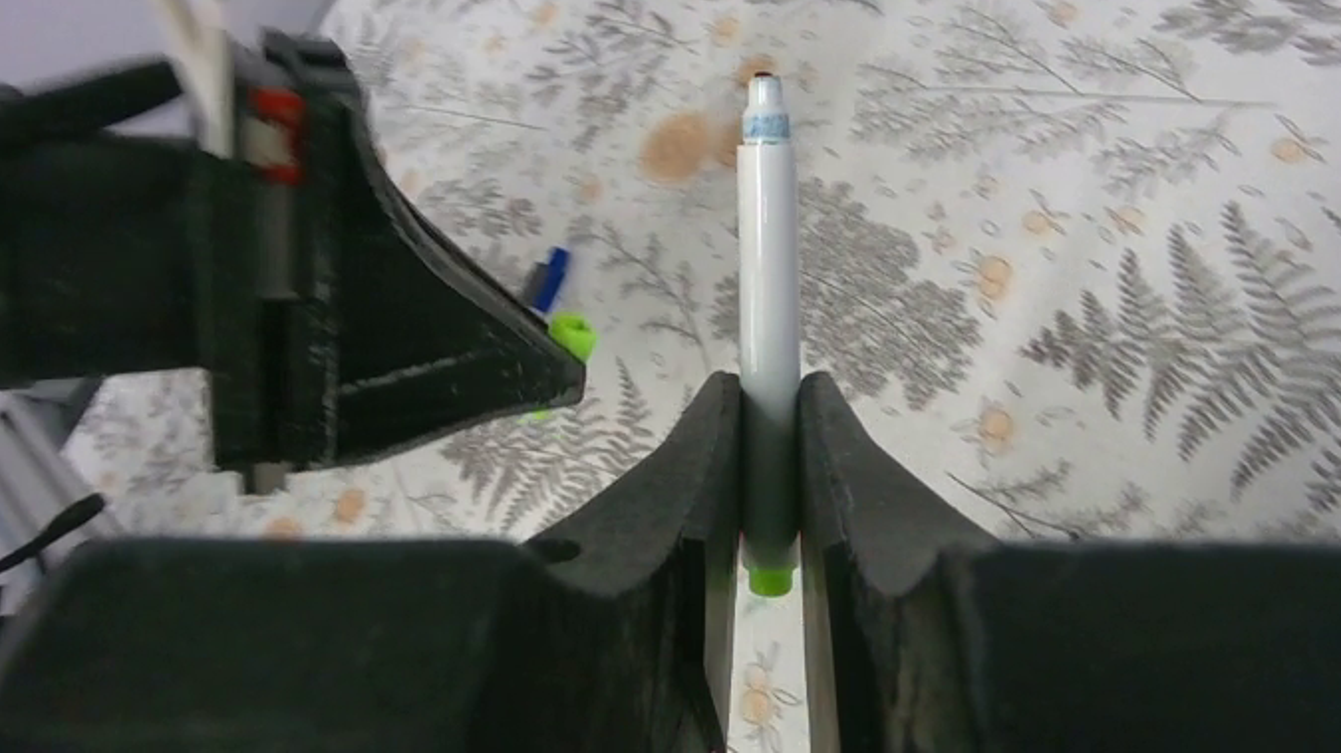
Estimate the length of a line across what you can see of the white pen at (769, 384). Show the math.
True span ≈ 7.9 cm
Edges: (766, 74), (772, 594)
Span in pixels = √((772 − 766)² + (594 − 74)²) = 520 px
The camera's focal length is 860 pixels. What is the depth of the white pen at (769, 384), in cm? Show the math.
Distance = focal length × true span ÷ span in pixels = 860 × 7.9 ÷ 520 = 13.1 cm
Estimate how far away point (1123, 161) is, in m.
0.32
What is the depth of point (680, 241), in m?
0.41
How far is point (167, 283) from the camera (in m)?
0.18
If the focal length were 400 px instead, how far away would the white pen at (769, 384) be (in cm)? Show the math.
Distance = focal length × true span ÷ span in pixels = 400 × 7.9 ÷ 520 = 6.1 cm
